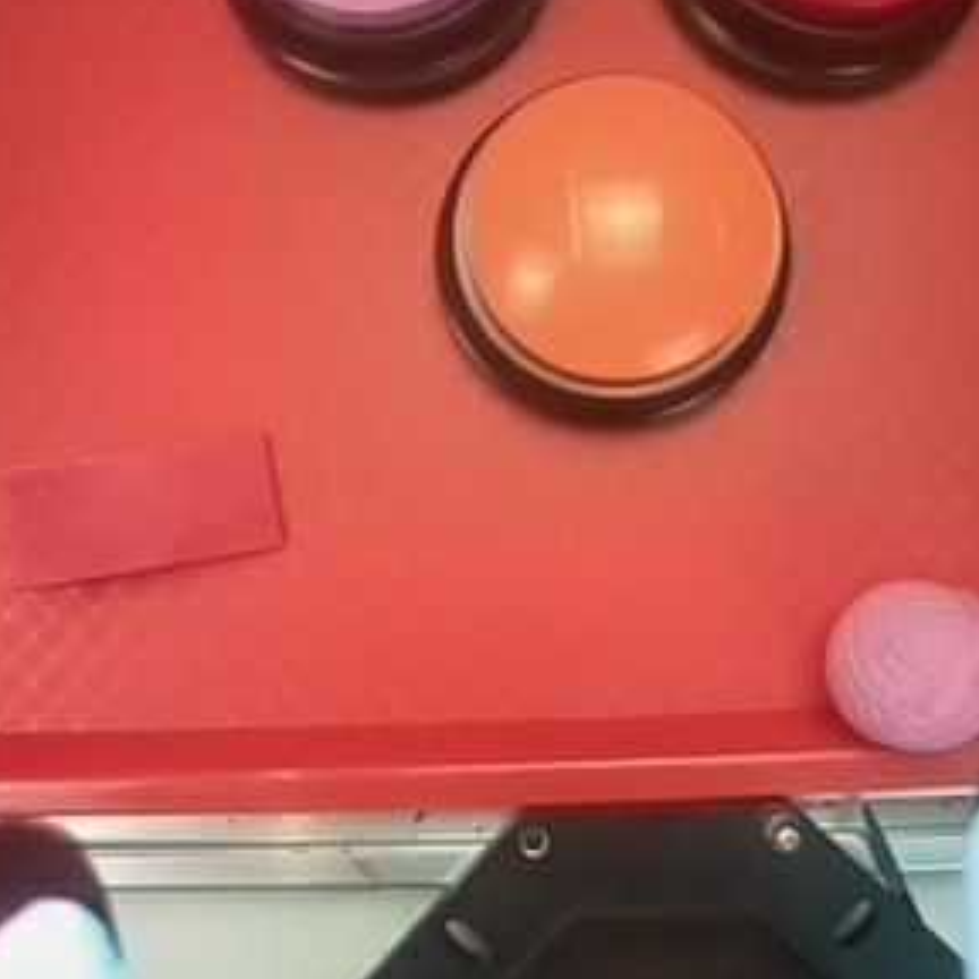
Width-wise, the block comes in at 0.032 m.
Judging by eye, the block is 0.292 m from the camera.
The longest visible dimension of the block is 0.072 m.
